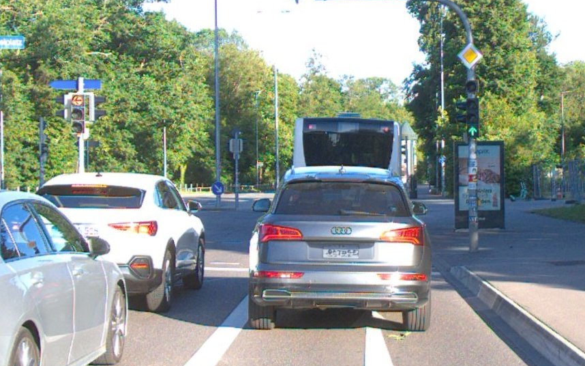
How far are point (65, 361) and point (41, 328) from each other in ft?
3.35

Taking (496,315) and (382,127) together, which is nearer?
(496,315)

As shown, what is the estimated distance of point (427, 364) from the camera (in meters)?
9.15

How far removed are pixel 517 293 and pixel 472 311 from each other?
0.62 meters

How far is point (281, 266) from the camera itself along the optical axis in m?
10.4

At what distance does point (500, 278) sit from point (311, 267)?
5634mm

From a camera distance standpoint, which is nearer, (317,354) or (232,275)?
(317,354)

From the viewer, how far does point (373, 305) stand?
10315 mm

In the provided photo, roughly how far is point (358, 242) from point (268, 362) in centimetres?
161

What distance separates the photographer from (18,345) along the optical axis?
630 centimetres

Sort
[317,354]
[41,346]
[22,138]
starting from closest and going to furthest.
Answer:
[41,346] → [317,354] → [22,138]

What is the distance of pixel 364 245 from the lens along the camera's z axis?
10.5m

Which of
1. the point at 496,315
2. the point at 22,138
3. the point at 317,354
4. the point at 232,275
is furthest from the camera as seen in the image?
the point at 22,138

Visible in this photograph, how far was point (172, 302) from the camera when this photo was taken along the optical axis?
12.9m

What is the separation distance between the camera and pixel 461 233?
29.1m

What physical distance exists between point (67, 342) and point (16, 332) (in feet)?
4.60

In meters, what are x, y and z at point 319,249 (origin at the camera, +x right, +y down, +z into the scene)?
(0.26, 0.60, 10.44)

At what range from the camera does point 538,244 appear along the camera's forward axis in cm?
2377

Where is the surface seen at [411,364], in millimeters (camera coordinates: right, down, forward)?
(992, 1441, 9116)

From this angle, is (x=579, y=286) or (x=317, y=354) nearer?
(x=317, y=354)

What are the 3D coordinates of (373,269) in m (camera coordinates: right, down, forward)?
(0.77, 0.78, 10.35)

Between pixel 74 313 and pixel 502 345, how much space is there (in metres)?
4.40

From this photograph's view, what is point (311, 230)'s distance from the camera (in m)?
10.4
